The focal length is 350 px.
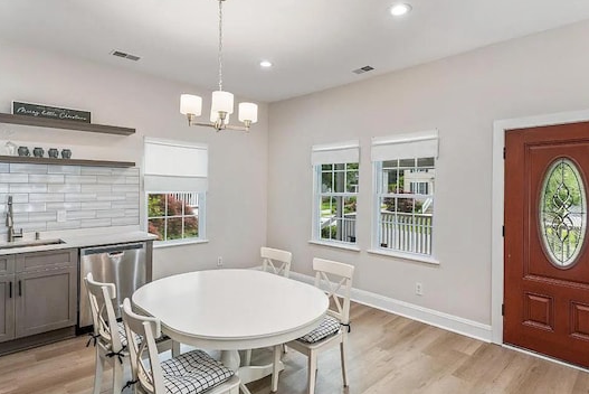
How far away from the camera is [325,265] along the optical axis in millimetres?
2918

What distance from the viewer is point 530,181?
3072 mm

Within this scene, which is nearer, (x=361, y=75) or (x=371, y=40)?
(x=371, y=40)

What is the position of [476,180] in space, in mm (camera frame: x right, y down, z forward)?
(1847, -165, 3448)

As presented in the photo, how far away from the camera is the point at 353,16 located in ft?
9.41

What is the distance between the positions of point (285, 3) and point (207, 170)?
2.92 m

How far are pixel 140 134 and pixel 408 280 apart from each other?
3.74m

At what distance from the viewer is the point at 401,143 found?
4.07m

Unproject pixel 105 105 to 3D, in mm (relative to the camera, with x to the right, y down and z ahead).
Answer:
(-2204, -1069, 4245)

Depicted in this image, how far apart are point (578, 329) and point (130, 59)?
5.12 metres

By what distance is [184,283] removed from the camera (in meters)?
2.75

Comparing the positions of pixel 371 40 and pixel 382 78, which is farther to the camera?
pixel 382 78

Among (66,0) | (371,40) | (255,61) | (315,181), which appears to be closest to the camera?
(66,0)

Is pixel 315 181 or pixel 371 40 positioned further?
pixel 315 181

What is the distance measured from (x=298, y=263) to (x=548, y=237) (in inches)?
131

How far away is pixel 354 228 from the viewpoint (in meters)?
4.75

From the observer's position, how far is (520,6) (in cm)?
260

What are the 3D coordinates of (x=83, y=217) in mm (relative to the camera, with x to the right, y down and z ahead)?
(-2383, 234, 4121)

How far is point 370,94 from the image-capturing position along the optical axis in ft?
14.4

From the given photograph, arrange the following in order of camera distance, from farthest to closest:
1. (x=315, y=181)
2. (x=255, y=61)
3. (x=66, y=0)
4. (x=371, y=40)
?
(x=315, y=181) > (x=255, y=61) > (x=371, y=40) > (x=66, y=0)

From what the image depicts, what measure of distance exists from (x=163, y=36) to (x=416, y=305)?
151 inches

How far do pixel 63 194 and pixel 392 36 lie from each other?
3.81m

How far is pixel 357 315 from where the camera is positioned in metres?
4.10
